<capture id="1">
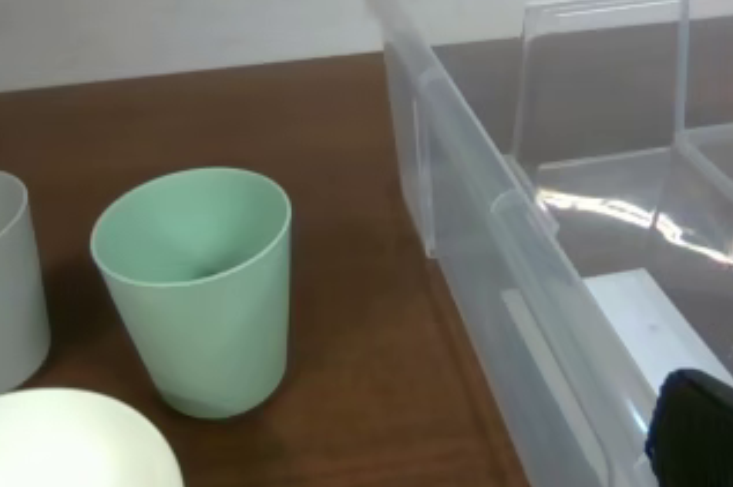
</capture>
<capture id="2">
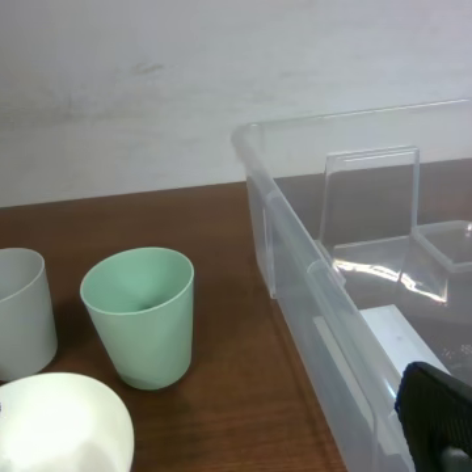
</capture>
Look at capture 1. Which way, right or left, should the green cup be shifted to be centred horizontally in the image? right
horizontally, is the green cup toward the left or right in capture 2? left
